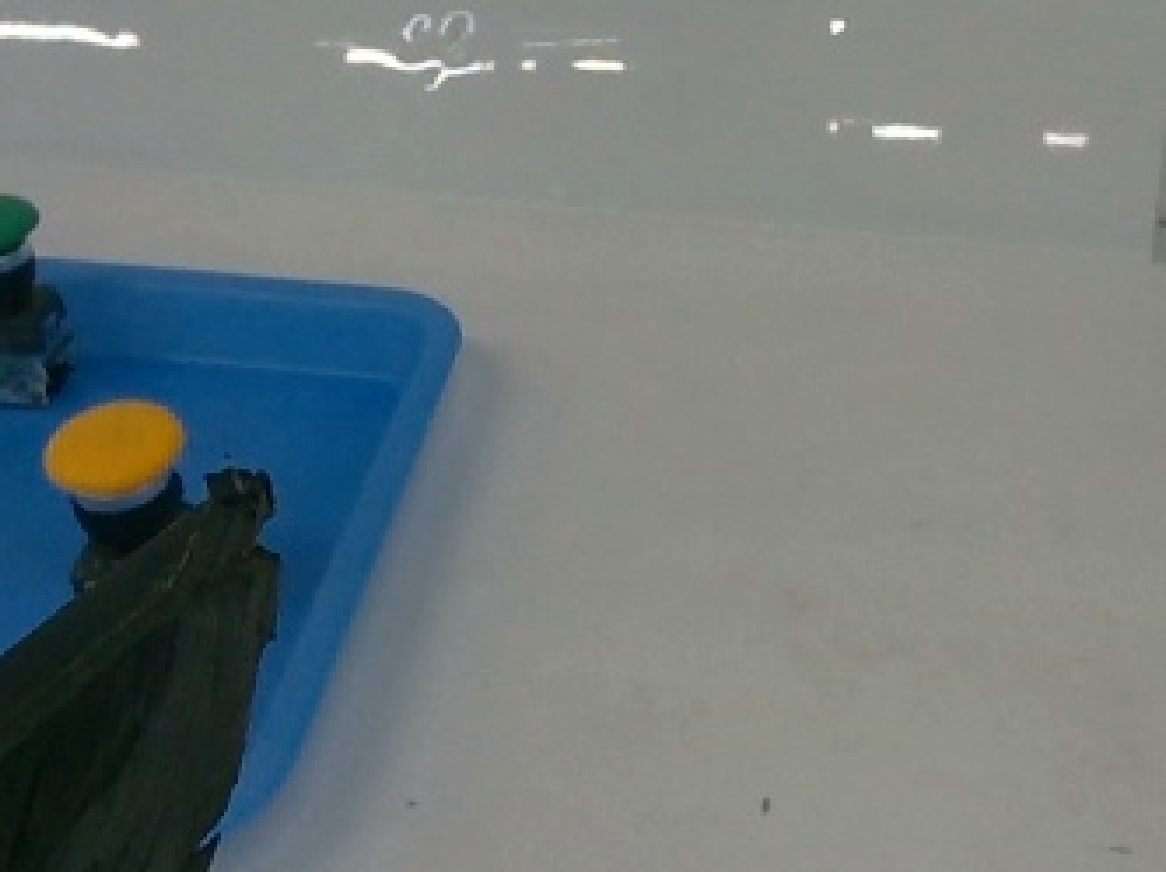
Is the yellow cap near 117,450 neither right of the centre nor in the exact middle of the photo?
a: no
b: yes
b: yes
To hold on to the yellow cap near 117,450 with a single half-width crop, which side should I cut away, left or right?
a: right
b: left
a: right
